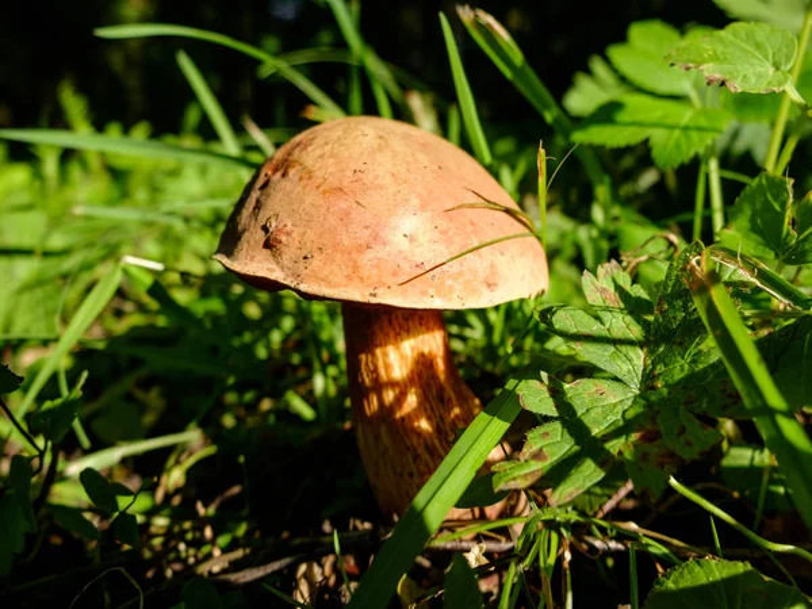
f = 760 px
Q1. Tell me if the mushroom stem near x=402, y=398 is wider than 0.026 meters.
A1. yes

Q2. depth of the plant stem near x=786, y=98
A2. 0.215 meters

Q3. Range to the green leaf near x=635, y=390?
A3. 0.180 meters

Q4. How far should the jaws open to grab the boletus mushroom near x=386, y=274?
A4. 0.095 meters

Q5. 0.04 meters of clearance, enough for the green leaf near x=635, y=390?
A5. no

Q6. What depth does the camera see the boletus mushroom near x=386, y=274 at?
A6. 0.188 meters

